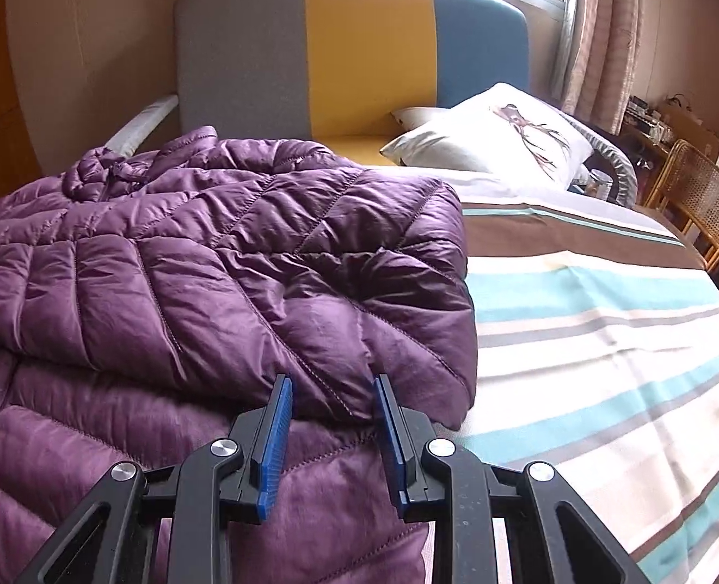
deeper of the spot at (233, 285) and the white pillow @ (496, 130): the white pillow @ (496, 130)
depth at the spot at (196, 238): 165 mm
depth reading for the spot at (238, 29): 632 mm
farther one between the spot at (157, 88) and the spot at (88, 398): the spot at (157, 88)
